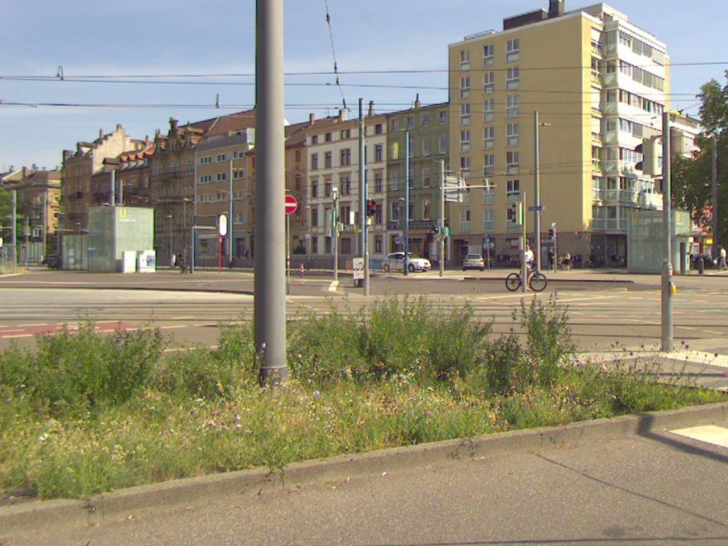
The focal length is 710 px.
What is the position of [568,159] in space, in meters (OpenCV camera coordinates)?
(19.08, -10.19, 64.83)

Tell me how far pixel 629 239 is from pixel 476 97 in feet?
92.5

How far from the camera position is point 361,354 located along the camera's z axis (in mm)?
7549

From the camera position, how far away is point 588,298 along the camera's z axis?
1985 centimetres

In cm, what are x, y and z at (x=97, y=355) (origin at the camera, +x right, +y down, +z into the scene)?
(-238, 70, 652)

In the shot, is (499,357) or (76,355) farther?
(499,357)

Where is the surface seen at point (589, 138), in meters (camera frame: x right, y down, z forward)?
(21.23, -12.19, 65.53)

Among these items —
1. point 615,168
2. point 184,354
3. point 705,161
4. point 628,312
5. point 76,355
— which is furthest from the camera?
point 615,168

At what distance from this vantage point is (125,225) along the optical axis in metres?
47.7

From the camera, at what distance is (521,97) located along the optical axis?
68.2 meters

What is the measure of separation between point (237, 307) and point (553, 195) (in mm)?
61414

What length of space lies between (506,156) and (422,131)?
1069 centimetres

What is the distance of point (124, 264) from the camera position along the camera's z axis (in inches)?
1841

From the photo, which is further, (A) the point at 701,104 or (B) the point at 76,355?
(A) the point at 701,104

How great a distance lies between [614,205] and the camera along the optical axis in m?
66.7

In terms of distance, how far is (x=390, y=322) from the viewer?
7.69 m

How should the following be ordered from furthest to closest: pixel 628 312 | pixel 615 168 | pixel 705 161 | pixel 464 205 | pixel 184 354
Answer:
pixel 464 205 > pixel 615 168 > pixel 705 161 > pixel 628 312 > pixel 184 354

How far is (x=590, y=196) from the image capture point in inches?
2600

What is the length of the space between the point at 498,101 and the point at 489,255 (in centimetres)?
1492

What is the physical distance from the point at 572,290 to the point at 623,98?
2000 inches

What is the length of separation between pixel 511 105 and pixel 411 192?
15.2 meters

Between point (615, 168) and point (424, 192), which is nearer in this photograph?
point (615, 168)

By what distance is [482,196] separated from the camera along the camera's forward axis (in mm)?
72077
